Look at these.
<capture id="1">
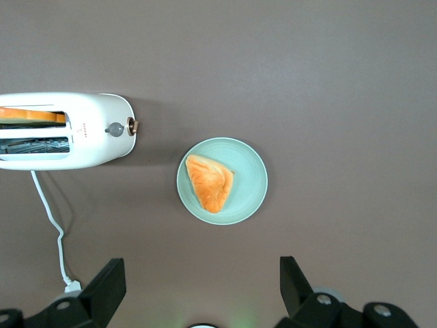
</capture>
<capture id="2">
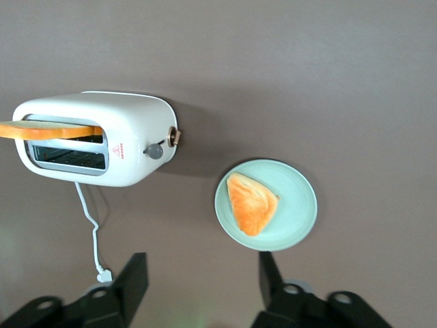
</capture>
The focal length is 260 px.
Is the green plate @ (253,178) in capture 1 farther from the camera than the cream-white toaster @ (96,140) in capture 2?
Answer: yes
